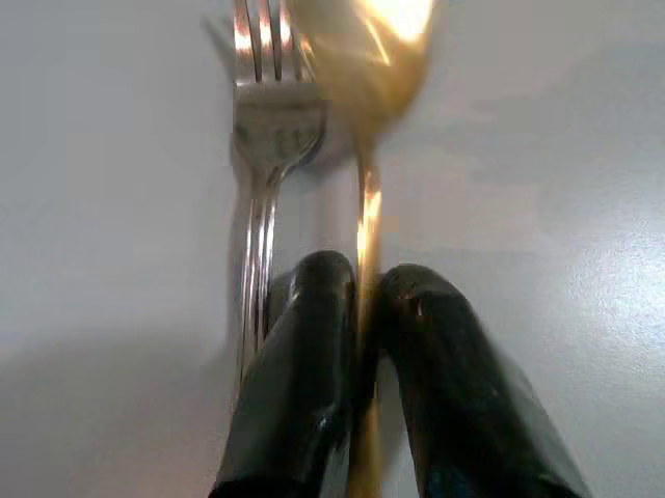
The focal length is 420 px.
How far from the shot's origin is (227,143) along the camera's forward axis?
0.364 feet

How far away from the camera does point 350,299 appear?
85 millimetres

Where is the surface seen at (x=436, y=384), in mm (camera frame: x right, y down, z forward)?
(16, 21, 62)

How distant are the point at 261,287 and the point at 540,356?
68 mm

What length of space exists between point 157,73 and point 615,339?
139 millimetres

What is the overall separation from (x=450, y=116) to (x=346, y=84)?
2.9 centimetres

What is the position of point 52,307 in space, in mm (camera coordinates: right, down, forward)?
(-70, 16, 106)

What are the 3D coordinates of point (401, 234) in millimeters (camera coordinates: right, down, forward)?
(18, -2, 105)

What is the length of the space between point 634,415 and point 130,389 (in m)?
0.115

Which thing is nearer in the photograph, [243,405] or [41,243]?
[243,405]

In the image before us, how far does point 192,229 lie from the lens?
10.7 cm

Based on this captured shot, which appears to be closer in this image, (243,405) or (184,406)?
(243,405)

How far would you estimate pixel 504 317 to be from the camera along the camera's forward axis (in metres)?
0.101

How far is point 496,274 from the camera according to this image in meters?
0.103

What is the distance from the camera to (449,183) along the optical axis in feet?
0.354

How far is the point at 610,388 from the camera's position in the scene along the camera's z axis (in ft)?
0.313

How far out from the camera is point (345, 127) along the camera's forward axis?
0.373 ft

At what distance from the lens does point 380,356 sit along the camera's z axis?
0.320 ft

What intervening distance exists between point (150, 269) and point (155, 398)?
0.031 m

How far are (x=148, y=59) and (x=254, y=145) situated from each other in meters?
0.045

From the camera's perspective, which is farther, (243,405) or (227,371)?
(227,371)
